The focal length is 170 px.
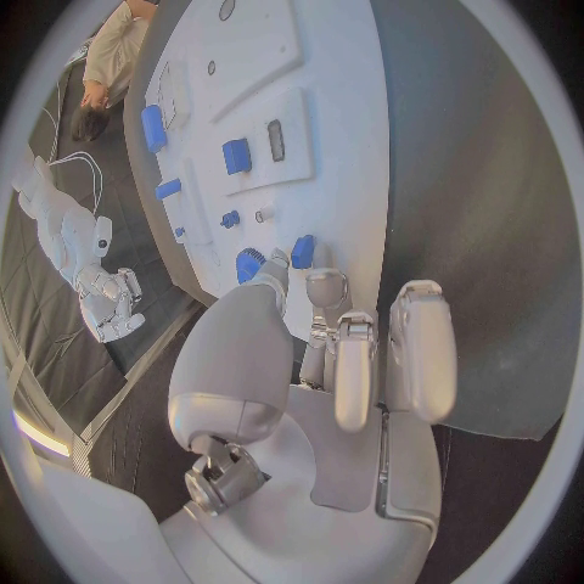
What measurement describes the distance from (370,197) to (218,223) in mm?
195

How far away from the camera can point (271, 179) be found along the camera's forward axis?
124mm

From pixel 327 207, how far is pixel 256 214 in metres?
0.065

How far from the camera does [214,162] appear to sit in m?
0.153

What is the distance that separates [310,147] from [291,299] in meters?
0.136

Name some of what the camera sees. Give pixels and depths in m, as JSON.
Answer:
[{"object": "small peg", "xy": [302, 253], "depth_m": 0.128}]

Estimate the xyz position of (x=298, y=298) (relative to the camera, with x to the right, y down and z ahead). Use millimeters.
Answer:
(4, 4, 191)

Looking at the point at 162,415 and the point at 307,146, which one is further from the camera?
the point at 162,415

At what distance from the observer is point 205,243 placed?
0.769 ft

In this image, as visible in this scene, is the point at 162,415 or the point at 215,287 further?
the point at 162,415

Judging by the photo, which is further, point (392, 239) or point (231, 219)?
point (231, 219)

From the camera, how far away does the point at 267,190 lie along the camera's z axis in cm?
14.1

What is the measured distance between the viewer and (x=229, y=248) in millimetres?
225

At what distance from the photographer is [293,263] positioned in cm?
13.1

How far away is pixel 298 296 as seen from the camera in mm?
189

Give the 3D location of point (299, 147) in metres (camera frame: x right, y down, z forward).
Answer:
(0.003, -0.082, 0.098)

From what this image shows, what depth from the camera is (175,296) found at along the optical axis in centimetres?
116.6

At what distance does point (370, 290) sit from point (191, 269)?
1.398 ft
